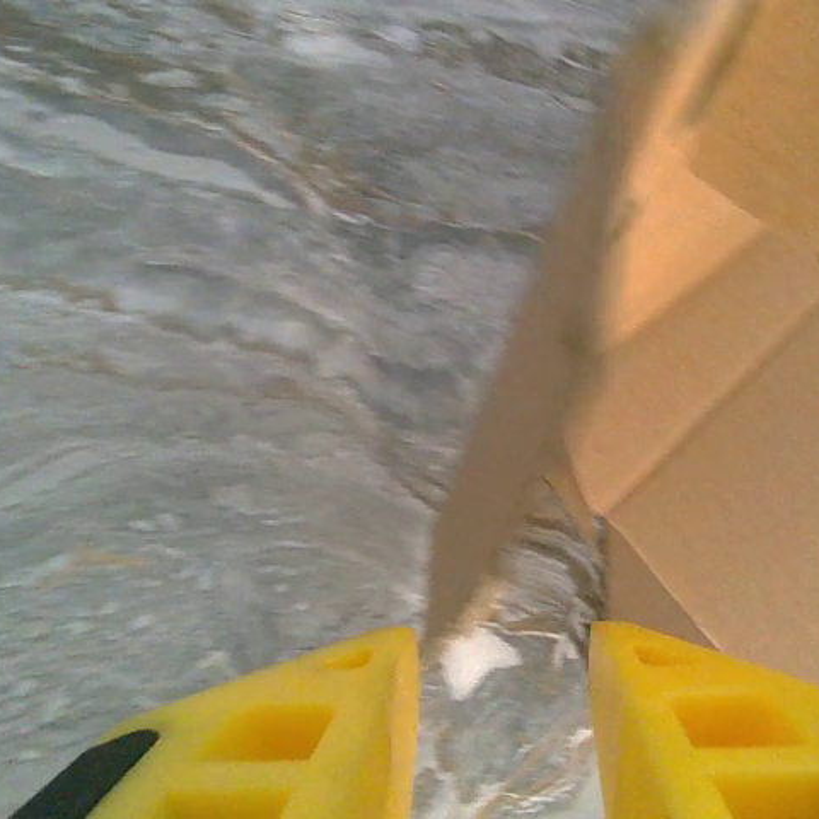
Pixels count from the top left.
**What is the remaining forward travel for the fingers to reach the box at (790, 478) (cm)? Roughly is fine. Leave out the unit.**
14

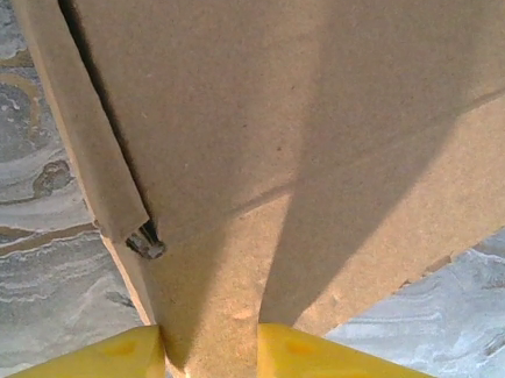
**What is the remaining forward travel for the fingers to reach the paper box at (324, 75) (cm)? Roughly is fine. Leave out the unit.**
3

